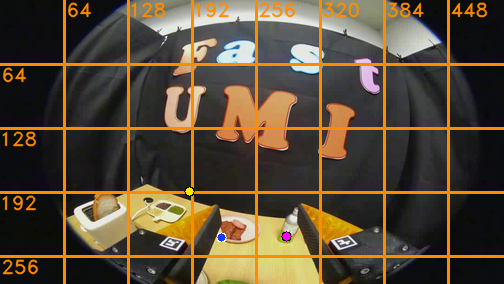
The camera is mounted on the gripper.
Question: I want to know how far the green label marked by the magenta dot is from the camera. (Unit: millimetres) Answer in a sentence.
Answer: The distance from the camera to the green label marked by the magenta dot is 413 millimeters.

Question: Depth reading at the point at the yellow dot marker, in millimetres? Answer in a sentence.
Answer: The camera's distance to the point at the yellow dot marker comes out to 829 millimeters.

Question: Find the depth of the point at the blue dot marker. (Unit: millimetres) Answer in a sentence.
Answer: The depth of the point at the blue dot marker is 414 millimeters.

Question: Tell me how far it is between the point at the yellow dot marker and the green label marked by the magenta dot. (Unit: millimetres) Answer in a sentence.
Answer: A straight line from the point at the yellow dot marker to the green label marked by the magenta dot would be 647 millimeters long.

